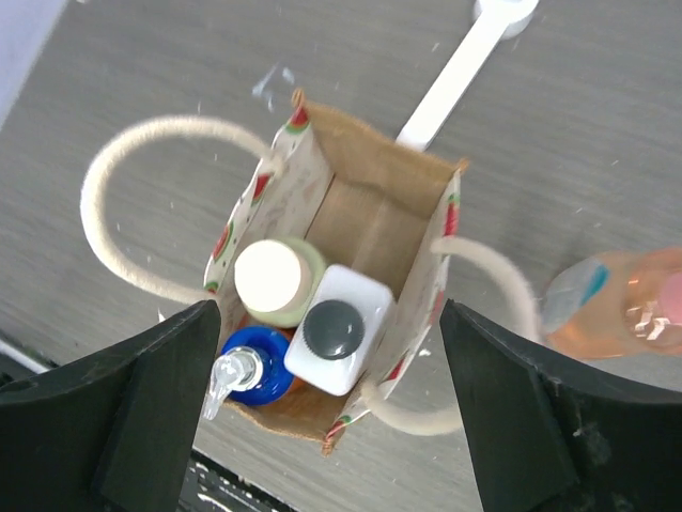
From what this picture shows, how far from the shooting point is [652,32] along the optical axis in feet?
1.381

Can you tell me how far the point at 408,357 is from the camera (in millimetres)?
270

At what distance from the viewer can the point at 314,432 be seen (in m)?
0.270

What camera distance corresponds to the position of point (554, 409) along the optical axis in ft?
0.239

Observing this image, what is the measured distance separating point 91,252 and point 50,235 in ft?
0.201

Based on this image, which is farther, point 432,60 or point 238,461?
point 432,60

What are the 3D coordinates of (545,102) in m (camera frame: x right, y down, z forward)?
(0.207, -0.156, 0.426)

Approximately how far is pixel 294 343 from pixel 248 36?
0.394 meters

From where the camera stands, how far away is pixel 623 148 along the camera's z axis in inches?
16.06

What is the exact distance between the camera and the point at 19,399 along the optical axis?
63 mm

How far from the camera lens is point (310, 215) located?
428 millimetres

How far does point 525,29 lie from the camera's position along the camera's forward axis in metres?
0.441

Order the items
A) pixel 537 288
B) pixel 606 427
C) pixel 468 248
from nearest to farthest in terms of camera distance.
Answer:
pixel 606 427
pixel 468 248
pixel 537 288

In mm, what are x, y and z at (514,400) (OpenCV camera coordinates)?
(37, 31, 89)

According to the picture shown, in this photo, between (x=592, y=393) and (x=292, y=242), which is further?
(x=292, y=242)

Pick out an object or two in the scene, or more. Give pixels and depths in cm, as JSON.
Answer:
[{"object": "grey cap", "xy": [337, 337], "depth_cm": 24.1}, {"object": "cream-capped bottle", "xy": [272, 280], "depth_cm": 27.6}, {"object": "pink-orange bottle", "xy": [619, 305], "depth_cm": 24.5}, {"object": "small blue pump bottle", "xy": [253, 363], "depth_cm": 26.5}, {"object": "bag", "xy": [368, 219], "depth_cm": 43.4}]

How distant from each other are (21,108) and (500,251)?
0.602m

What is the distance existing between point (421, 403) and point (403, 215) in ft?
0.607
